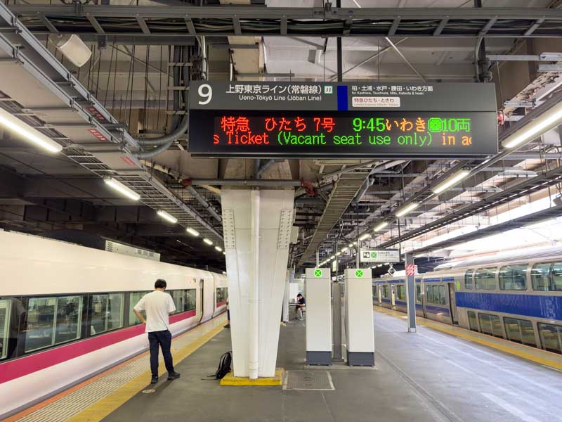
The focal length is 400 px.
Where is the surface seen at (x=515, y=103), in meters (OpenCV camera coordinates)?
(3.29, -1.50, 5.54)

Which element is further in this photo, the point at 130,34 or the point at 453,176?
the point at 453,176

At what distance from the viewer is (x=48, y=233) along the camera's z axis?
8.35 m

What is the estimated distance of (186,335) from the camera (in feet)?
42.7

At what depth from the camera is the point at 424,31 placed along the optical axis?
3.71 meters

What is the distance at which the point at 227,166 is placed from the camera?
7.44 meters

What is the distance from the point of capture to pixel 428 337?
12.9 m

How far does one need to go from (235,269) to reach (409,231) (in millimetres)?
12655

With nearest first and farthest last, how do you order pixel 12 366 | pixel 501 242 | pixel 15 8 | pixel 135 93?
pixel 15 8
pixel 12 366
pixel 135 93
pixel 501 242

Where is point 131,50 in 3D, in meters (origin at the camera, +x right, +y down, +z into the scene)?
(-2.16, -2.32, 5.73)

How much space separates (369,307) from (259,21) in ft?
22.2

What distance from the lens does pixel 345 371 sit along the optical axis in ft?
26.5

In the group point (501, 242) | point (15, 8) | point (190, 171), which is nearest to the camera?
point (15, 8)

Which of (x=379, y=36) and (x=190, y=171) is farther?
(x=190, y=171)

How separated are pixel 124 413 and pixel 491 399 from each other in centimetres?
533

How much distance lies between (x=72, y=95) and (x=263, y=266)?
4.57 metres

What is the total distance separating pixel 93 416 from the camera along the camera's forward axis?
507 cm

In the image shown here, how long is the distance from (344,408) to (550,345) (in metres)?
7.29

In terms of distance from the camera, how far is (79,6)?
3.41 m

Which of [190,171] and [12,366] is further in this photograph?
[190,171]

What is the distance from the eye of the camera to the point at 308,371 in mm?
7973

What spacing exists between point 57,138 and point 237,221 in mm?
3467

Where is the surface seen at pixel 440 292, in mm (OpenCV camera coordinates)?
(7235, 3673, 17922)
